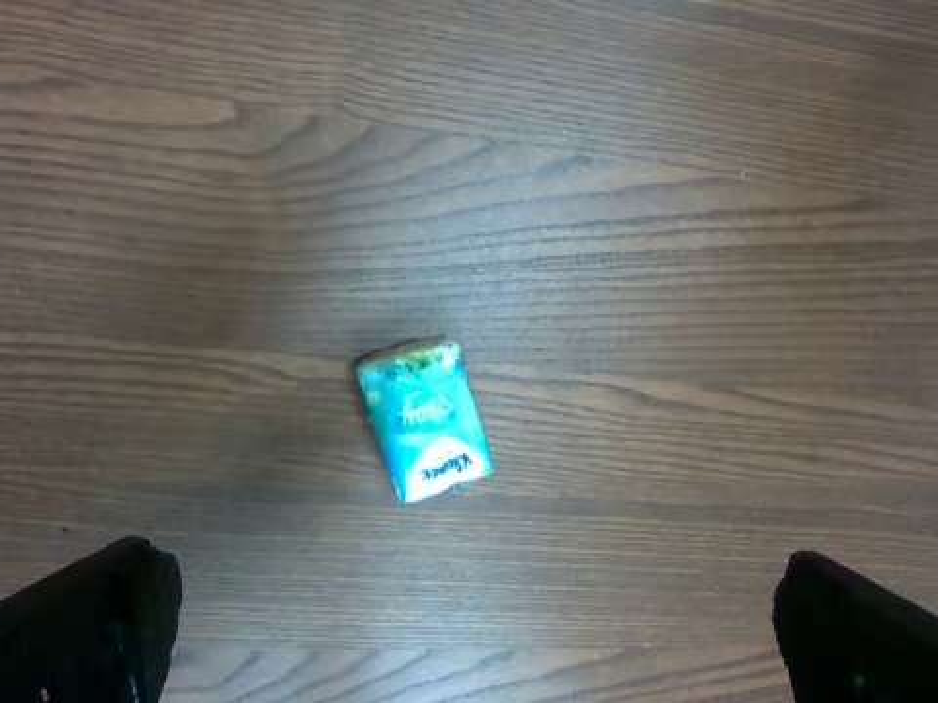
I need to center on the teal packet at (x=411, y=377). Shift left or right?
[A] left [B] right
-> A
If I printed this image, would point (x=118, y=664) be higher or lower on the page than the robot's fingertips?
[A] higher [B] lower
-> B
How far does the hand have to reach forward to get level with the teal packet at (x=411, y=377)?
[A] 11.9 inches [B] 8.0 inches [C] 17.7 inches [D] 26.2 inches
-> B
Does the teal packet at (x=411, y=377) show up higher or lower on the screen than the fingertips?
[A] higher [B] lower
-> A
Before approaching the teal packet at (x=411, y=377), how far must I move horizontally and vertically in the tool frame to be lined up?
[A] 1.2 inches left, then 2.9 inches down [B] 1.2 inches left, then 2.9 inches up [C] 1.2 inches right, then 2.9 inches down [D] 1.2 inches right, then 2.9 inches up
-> A
